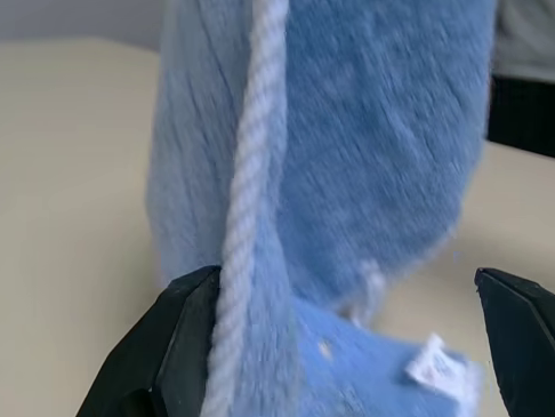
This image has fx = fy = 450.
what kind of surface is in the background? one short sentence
It's a plain, smooth beige surface, likely a tabletop.
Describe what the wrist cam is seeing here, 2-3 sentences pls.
A blue, fuzzy cloth that looks like a towel hangs in front of the camera, with a whitish, rope-like ridge running down it. Black gripper fingers show at the lower left and right, and the left one is up against the cloth. Behind it is a plain beige surface, with a small white tag-like piece on the cloth near the bottom.
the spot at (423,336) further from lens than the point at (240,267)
yes
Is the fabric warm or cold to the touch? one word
Unknown
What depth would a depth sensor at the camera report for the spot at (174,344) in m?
0.084
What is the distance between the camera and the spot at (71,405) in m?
0.210
